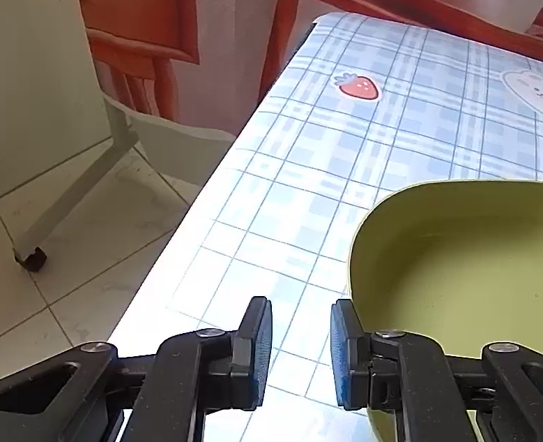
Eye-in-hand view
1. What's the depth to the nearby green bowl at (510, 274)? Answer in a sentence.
That's 225 mm.
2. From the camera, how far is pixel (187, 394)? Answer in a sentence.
The depth is 79 mm.
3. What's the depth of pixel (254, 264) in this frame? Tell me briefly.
About 238 mm from the camera.
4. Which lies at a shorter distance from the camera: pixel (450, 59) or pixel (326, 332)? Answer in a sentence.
Pixel (326, 332) is the nearer one.
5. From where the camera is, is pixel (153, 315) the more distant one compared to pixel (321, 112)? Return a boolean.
False
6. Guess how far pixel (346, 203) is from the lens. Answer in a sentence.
It's 261 mm away.
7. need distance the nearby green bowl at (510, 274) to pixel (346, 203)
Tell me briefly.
Straight line: 89 mm.
